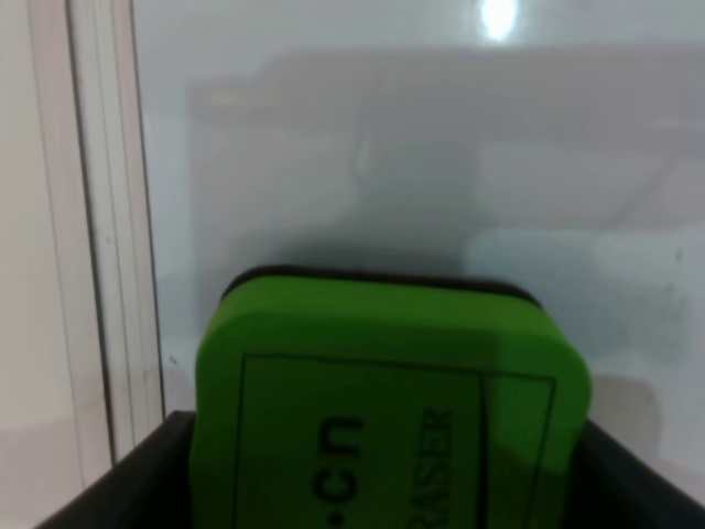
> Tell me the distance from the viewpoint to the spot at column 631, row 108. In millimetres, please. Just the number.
110
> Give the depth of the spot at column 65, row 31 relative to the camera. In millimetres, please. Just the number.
113
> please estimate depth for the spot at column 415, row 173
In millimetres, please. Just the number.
116
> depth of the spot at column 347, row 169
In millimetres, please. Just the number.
117
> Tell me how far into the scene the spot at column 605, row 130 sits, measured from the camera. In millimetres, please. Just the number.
112
